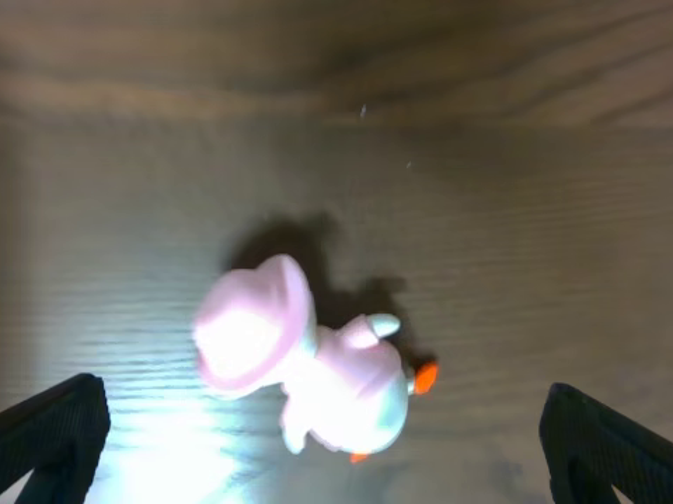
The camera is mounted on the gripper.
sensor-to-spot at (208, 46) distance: 8 inches
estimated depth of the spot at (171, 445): 9 inches
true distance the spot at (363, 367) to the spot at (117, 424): 5 inches
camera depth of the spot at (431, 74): 9 inches
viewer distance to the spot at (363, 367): 8 inches
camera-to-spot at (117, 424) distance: 9 inches
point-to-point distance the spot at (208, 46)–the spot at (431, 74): 4 inches
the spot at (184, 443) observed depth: 9 inches
